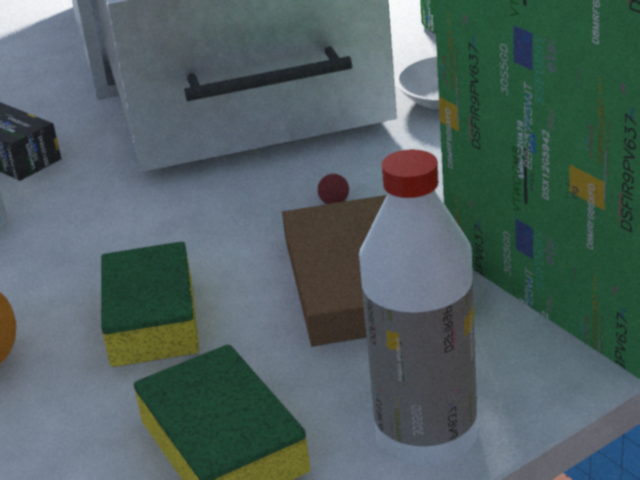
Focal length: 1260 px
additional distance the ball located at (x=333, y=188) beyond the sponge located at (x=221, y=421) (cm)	24.4
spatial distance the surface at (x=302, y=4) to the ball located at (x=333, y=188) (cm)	15.4
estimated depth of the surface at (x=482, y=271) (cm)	90.3
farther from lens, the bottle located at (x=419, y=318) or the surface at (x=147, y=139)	surface at (x=147, y=139)
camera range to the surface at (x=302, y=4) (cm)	101.7
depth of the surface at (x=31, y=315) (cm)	91.7
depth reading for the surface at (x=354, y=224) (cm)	93.1
